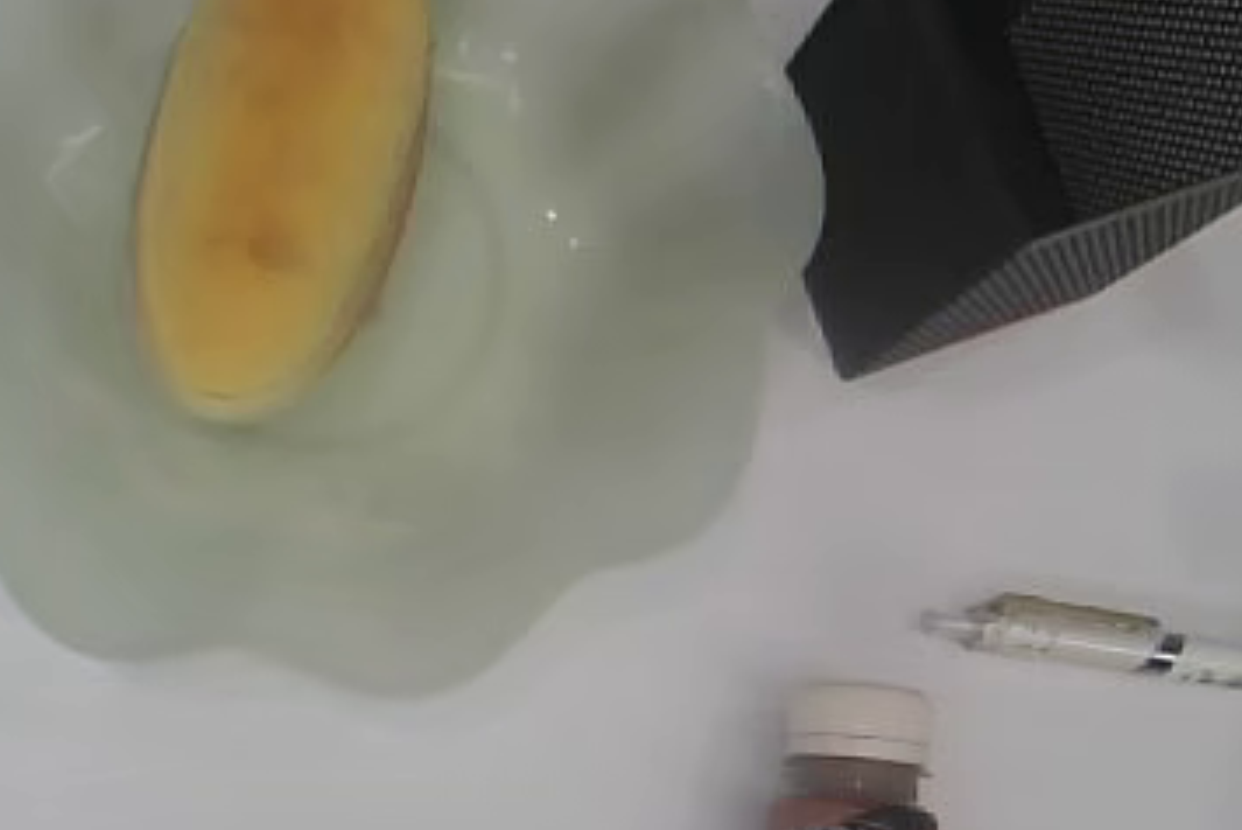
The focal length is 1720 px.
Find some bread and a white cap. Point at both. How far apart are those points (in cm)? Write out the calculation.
Bread: at (288, 134), depth: about 35.8 cm
White cap: at (841, 719), depth: about 38.3 cm
Difference in the image plane: about 17.2 cm
Depth difference = 38.3 - 35.8 = 2.5 cm
Distance = sqrt(difference in the image plane^2 + depth difference^2) = sqrt(17.2^2 + 2.5^2) = 17.4 cm
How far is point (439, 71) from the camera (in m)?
0.424
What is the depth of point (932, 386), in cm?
43.5
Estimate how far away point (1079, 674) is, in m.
0.430
